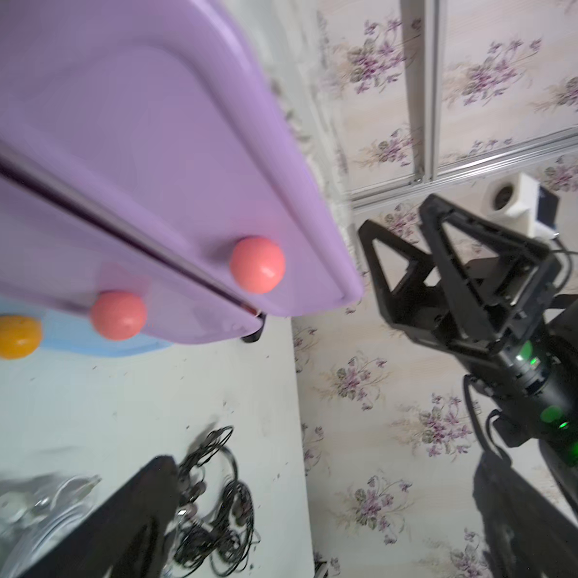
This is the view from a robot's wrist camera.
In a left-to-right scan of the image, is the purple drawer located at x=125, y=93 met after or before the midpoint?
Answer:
before
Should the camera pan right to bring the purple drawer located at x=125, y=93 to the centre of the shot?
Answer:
no
